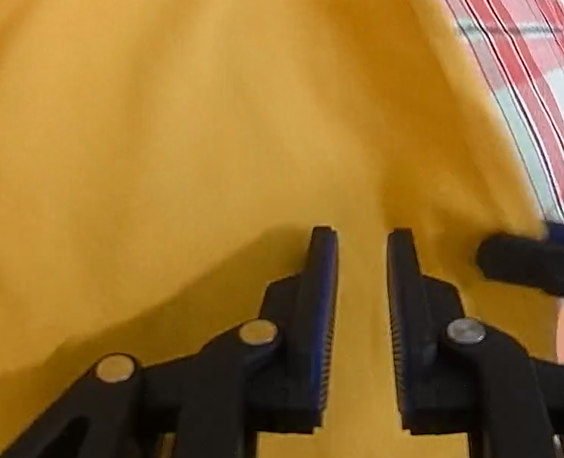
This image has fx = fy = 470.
Estimate the distance between the camera and the point at (313, 379). Reply in plain English.
Answer:
It's about 0.080 metres away.
How far is the point at (131, 224) to the point at (35, 381)? Reply in plain English.
Answer:
Roughly 0.045 metres.
Does the point at (131, 224) sit beyond the 0.23 metres mark from the camera?
Answer:
no
What's the depth of the point at (80, 346) in this frame? Reply in plain English.
Answer:
I'd estimate 0.099 metres.
Calculate the distance from the point at (330, 191) to the point at (313, 379). Reply in plain English.
Answer:
0.075 metres
Give an estimate of the distance between the point at (447, 139) and the point at (80, 346). Reply in plain English.
Answer:
It's about 0.126 metres.
Estimate how far from the lens the point at (447, 139) is. Reply in plain English.
Answer:
I'd say 0.145 metres.
